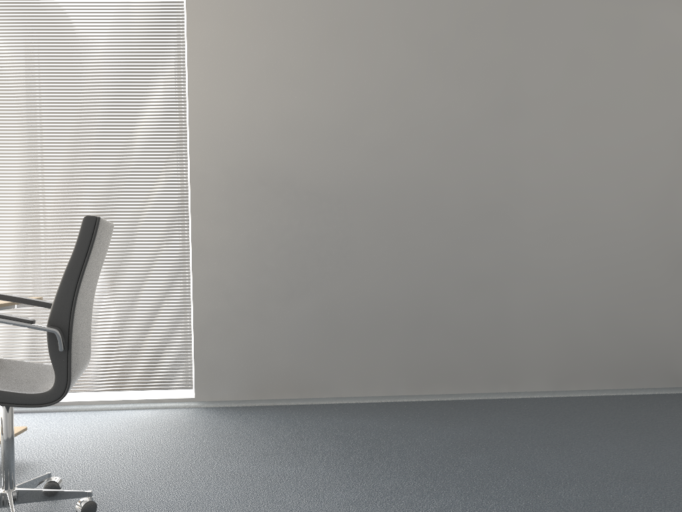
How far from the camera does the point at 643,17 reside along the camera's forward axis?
362cm

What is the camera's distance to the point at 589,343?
11.9 feet

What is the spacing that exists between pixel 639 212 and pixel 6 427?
3490mm

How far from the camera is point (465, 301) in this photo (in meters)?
3.59

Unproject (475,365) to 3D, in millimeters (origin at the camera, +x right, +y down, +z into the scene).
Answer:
(817, 663, 3597)

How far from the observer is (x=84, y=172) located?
3565 millimetres

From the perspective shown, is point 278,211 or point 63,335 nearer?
point 63,335

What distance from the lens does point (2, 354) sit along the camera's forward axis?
11.7ft

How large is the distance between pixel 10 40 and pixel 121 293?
165 centimetres

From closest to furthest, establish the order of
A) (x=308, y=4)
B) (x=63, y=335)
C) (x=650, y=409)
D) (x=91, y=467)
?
(x=63, y=335) < (x=91, y=467) < (x=650, y=409) < (x=308, y=4)

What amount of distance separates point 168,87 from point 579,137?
8.26 ft

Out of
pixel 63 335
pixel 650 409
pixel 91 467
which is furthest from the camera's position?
pixel 650 409

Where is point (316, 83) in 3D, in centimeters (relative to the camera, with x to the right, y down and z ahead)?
(-15, -103, 354)

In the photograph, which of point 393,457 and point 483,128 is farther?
point 483,128

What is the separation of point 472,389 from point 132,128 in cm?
260

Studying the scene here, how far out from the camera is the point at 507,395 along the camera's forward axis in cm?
358

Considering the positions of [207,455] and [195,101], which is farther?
[195,101]

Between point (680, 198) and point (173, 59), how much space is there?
3.21 m

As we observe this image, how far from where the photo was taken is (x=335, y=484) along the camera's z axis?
2321 mm

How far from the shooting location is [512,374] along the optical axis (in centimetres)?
361

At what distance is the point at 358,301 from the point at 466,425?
3.16ft

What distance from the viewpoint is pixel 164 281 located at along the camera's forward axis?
3.59 m

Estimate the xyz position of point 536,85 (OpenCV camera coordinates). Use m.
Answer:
(1.19, -1.04, 3.60)
